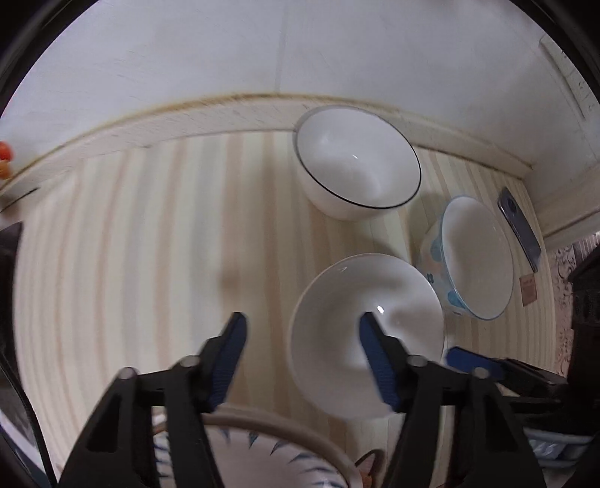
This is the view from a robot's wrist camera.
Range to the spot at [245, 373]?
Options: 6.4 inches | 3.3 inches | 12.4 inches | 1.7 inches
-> 6.4 inches
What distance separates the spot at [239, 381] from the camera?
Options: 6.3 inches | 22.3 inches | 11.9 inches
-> 6.3 inches
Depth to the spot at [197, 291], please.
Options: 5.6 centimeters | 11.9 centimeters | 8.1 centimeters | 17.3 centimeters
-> 17.3 centimeters
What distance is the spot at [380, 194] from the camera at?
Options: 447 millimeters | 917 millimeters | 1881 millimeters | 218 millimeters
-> 218 millimeters
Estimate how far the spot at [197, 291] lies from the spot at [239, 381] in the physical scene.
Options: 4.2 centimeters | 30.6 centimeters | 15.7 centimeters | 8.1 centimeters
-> 8.1 centimeters
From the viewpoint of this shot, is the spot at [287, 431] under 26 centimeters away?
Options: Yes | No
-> Yes
